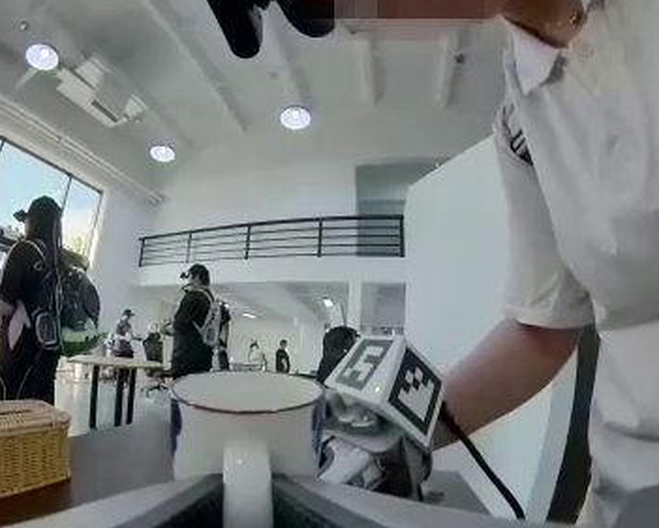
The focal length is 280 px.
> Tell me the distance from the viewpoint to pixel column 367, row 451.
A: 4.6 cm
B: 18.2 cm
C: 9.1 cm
B
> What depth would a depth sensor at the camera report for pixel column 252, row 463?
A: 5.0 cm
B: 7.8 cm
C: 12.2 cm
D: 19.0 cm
B
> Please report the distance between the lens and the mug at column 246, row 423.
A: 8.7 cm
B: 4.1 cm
A
